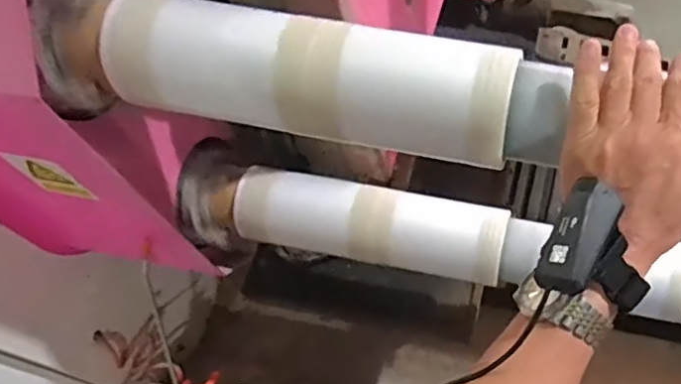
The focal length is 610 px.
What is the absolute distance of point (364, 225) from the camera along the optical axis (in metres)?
0.69

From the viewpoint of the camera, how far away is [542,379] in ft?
1.16

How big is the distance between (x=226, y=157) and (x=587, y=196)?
506mm

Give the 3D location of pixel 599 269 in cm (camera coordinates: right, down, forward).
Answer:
(15.6, 4.6, 34.1)

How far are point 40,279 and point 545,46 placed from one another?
37.58 inches

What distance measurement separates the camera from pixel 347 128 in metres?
0.47

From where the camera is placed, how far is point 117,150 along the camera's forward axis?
600 mm

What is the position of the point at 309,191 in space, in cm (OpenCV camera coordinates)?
(-2.9, 0.1, 71.1)

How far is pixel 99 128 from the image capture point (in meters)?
0.58

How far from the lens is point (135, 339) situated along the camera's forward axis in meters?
0.97

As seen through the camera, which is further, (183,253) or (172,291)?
(172,291)

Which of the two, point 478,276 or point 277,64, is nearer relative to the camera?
point 277,64

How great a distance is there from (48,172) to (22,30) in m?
0.17

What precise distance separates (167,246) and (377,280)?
29.1 centimetres

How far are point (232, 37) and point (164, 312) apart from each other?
2.345ft

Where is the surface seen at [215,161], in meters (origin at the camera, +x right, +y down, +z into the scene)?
(-0.136, -0.032, 0.765)

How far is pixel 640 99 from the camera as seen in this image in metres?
0.38

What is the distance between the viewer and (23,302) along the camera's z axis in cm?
77.8

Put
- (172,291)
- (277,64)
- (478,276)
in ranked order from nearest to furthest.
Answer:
(277,64)
(478,276)
(172,291)

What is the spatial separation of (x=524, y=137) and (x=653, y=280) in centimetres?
29.7

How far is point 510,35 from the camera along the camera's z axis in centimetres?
99.5

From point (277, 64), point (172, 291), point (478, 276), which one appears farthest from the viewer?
point (172, 291)
